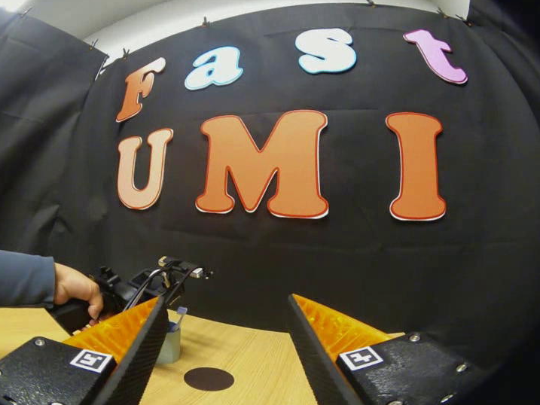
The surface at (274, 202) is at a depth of 56.9 centimetres.
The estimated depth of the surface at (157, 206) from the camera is 67.2 centimetres.
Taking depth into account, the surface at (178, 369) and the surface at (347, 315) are 39.4 centimetres apart.
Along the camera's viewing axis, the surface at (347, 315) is 50.3 centimetres out.
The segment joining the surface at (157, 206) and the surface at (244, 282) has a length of 36.2 centimetres.
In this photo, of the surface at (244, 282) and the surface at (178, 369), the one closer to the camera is the surface at (178, 369).
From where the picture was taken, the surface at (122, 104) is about 80.0 centimetres away.
